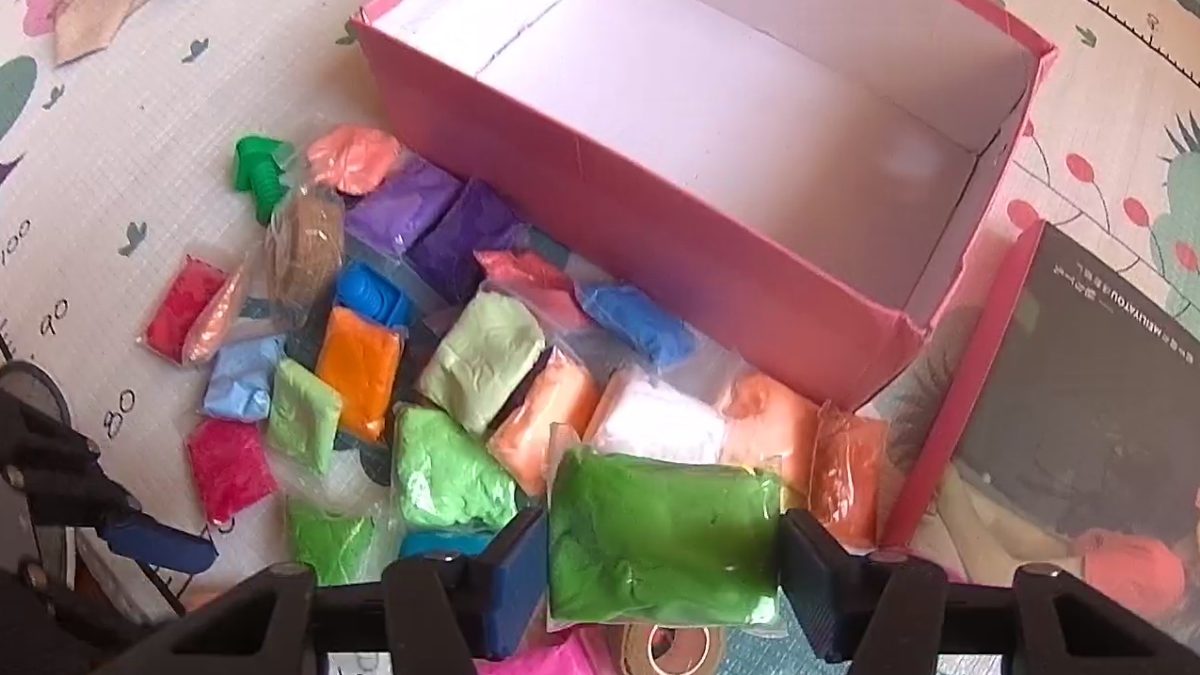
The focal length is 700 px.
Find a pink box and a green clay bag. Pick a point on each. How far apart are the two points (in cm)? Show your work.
Pink box: pixel (744, 101), depth: about 39.7 cm
Green clay bag: pixel (660, 543), depth: about 13.6 cm
Offset across the image: about 19.8 cm
Depth offset = 39.7 - 13.6 = 26.1 cm
Distance = sqrt(offset across the image^2 + depth offset^2) = sqrt(19.8^2 + 26.1^2) = 32.8 cm
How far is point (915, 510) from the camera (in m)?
0.300
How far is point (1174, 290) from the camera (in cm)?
38.3
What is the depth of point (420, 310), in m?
0.335
